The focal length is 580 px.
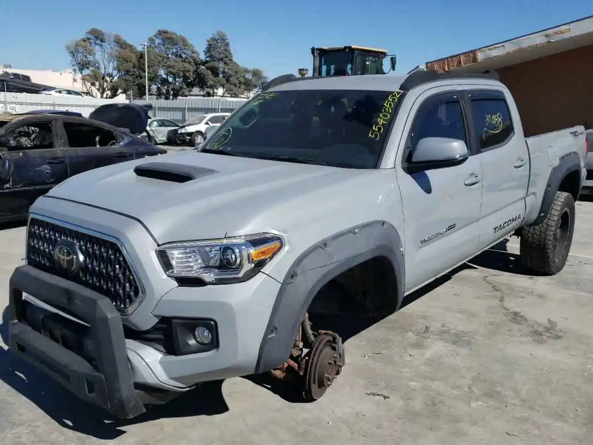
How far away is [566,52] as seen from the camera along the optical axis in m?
18.4

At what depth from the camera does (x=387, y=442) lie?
3079 millimetres

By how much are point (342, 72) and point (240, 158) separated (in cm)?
1521

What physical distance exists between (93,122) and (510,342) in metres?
6.84

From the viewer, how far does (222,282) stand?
2588 mm

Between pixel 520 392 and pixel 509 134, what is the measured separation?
238 cm

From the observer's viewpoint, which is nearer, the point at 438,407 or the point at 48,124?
the point at 438,407

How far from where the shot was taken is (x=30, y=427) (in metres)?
3.15

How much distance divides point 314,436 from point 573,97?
18.4 metres

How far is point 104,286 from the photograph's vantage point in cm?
273

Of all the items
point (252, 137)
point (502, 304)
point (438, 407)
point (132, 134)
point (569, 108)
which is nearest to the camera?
point (438, 407)

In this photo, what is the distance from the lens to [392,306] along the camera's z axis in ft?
11.5

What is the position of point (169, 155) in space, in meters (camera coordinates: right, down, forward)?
(-0.91, -0.48, 4.18)

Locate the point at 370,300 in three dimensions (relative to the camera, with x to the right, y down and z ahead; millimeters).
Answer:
(451, 475, 3539)

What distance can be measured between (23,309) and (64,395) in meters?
0.66

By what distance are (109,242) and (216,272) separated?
535 millimetres

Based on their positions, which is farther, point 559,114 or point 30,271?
point 559,114

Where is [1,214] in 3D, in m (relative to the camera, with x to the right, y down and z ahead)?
(-3.86, -0.10, 7.60)

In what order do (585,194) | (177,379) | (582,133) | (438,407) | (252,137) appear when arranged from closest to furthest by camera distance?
(177,379) → (438,407) → (252,137) → (582,133) → (585,194)

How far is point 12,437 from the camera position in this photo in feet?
10.0

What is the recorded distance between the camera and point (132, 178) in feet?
10.9

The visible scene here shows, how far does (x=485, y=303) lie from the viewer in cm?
527

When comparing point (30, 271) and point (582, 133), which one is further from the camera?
point (582, 133)
